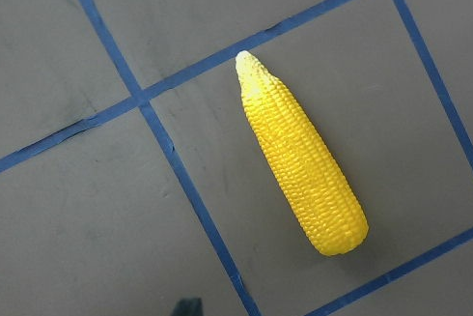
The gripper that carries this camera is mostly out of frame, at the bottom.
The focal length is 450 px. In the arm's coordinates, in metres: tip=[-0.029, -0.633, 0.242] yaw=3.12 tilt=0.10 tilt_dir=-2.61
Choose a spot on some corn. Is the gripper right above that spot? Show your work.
Corn: pixel (324, 205)
Going straight down, the gripper lands at: (294, 205)
Error right in the picture ≈ 0.023 m
Error up in the picture ≈ 0.001 m
Picture right, in the arm's axes = (cos(yaw), sin(yaw)) = (cos(3.12), sin(3.12)) = (-1.000, 0.022)
Picture up, in the arm's axes = (-sin(yaw), cos(yaw)) = (-0.022, -1.000)
Move = error right * picture right + error up * picture up = 0.023 * (-1.000, 0.022) + 0.001 * (-0.022, -1.000) = (-0.023, 0.000) m
Target = tip + move = (-0.029, -0.633) + (-0.023, 0.000) = (-0.052, -0.633) m
Distance to move = sqrt((-0.023)^2 + 0.000^2) = 0.023 m
Lined up (within 0.02 m)? 0.023 >= 0.02, so no
